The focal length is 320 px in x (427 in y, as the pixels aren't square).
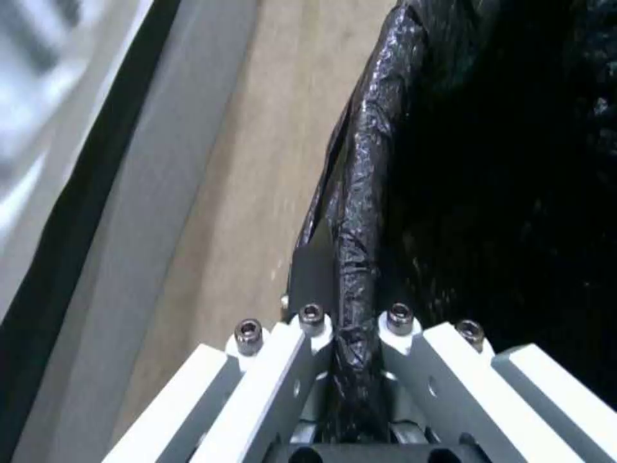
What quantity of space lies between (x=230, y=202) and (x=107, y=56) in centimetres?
29.3

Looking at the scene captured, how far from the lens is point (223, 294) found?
521mm

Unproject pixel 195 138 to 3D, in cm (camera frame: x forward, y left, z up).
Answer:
(57.7, 21.2, 13.1)

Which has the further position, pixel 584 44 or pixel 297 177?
pixel 297 177

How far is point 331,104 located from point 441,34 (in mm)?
514

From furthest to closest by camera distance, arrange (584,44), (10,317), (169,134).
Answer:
1. (169,134)
2. (10,317)
3. (584,44)

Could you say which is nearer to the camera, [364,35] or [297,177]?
[297,177]

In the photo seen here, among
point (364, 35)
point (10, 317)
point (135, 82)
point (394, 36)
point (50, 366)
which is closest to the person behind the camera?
point (394, 36)

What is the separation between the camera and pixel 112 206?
0.40 metres

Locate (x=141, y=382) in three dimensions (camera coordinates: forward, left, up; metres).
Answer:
(0.482, 0.262, -0.173)

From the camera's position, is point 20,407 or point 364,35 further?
point 364,35

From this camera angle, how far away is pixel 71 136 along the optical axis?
0.29m

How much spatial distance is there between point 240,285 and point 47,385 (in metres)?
0.26

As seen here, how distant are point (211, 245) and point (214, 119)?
20.5 cm

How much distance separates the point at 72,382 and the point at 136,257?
0.14 metres

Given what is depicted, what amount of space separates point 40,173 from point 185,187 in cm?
31.2

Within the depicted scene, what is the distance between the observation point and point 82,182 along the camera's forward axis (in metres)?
0.32

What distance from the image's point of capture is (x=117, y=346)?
1.464 feet

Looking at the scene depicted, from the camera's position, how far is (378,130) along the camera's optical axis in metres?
0.12

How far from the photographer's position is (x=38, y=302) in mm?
289

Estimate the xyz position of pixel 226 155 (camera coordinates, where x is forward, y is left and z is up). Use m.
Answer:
(0.635, 0.171, 0.119)

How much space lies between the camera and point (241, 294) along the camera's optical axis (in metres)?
0.52

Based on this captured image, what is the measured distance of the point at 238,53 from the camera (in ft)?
2.35
